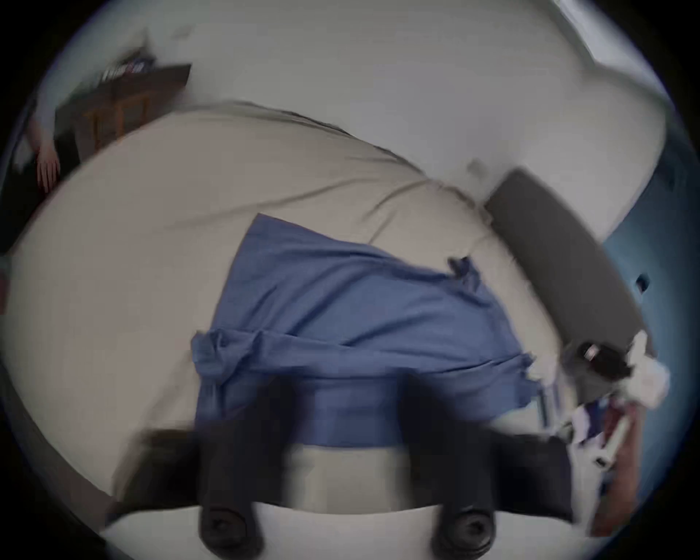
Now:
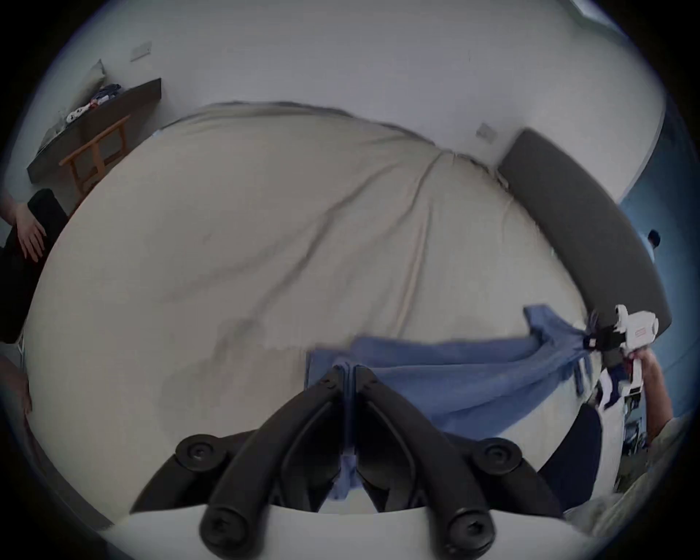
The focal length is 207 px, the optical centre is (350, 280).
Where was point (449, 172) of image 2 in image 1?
[427, 196]
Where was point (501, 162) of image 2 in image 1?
[489, 199]
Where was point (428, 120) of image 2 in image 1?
[422, 149]
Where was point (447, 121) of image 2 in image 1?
[440, 153]
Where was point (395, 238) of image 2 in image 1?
[342, 229]
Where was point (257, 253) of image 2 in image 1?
[217, 215]
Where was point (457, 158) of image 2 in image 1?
[444, 189]
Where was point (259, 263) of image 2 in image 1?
[215, 222]
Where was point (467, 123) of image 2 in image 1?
[459, 156]
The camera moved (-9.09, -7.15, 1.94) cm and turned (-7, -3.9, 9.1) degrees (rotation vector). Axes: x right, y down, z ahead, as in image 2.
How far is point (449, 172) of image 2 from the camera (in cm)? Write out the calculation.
Match in image 1: (427, 196)
Lens distortion: too large to triangulate
Depth ~ 73.1 cm
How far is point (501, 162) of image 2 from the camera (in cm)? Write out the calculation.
Match in image 1: (489, 199)
Lens distortion: too large to triangulate
Depth ~ 104.4 cm
